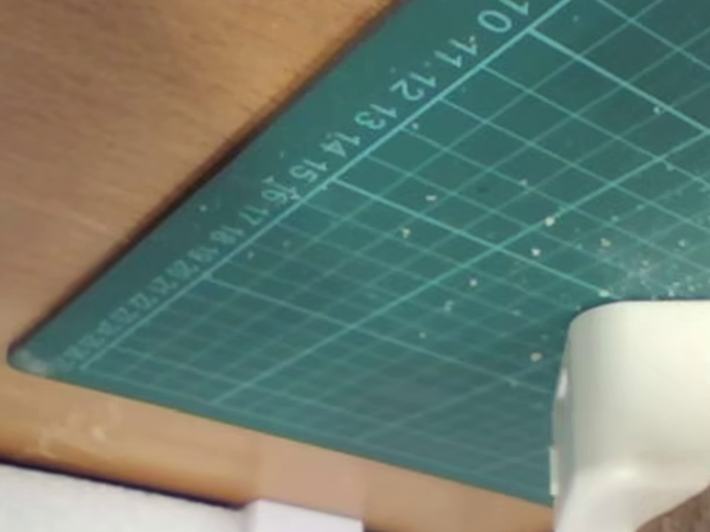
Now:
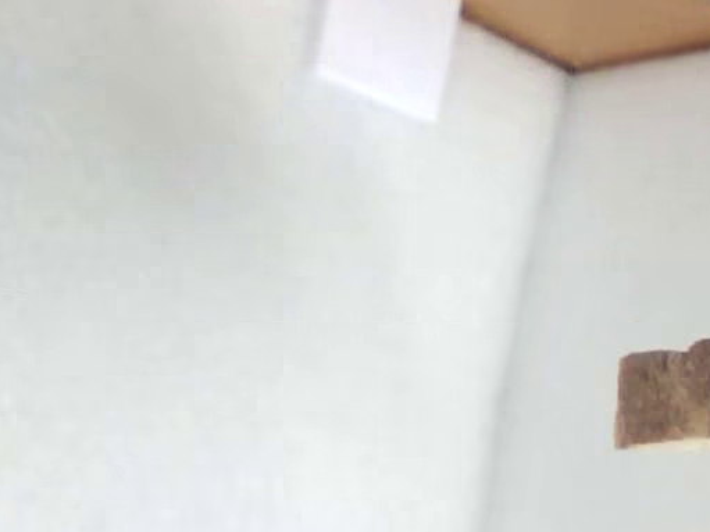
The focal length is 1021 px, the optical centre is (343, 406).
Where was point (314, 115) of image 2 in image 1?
out of view
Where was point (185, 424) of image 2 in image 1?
out of view
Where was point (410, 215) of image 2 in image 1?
out of view
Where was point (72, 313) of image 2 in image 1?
out of view
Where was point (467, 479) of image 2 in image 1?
out of view
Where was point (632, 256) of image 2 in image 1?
out of view
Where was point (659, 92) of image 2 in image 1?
out of view
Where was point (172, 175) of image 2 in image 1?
out of view
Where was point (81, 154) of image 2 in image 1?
out of view
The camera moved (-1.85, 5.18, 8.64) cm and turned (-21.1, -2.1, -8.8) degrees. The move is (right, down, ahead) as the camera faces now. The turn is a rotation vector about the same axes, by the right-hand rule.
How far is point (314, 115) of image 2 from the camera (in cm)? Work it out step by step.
In image 1: out of view, so can't triangulate
Depth by eye ~ 50.0 cm
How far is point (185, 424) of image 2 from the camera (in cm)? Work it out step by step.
In image 1: out of view, so can't triangulate
Depth by eye ~ 47.6 cm
